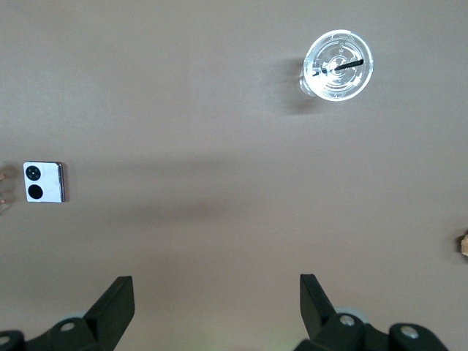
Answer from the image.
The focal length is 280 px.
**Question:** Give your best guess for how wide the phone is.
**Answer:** 8.0 centimeters

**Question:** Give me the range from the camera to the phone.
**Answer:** 58.0 centimeters

